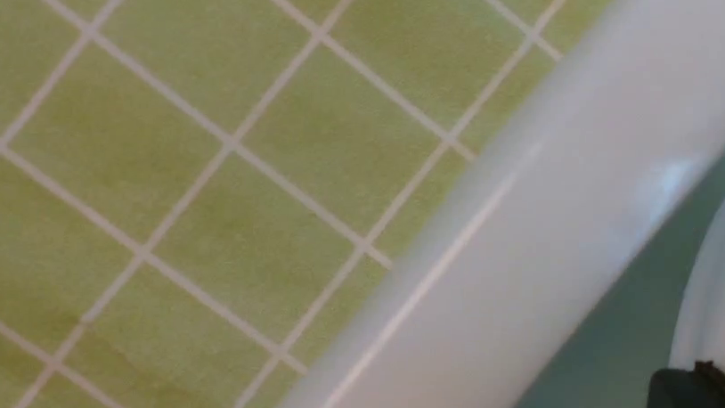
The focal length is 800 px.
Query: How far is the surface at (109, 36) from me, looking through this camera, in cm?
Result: 23.0
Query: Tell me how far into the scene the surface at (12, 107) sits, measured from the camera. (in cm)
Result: 23.0
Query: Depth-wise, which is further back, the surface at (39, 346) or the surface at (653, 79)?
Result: surface at (39, 346)
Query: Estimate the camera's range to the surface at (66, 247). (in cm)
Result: 23.2
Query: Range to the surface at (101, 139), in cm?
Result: 23.2
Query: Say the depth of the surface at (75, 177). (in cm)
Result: 23.2
